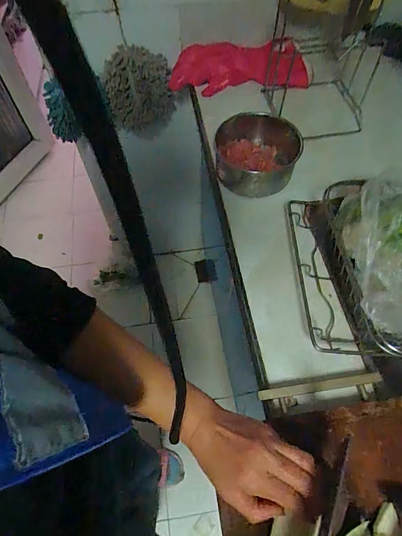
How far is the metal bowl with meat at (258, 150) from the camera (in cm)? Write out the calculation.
Edge pixels: (215, 150), (302, 150)
Physical size ≈ 14.0 cm
Apparent size = 302 - 215 = 87 px
Focal length ≈ 350 px
Depth = focal length * physical size / apparent size = 350 * 14.0 / 87 = 56.3 cm
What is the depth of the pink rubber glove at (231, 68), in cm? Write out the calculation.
Edge pixels: (168, 80), (307, 69)
Physical size ≈ 27.5 cm
Apparent size = sqrt((307 - 168)^2 + (80 - 69)^2) = 139 px
Depth = focal length * physical size / apparent size = 350 * 27.5 / 139 = 69.2 cm
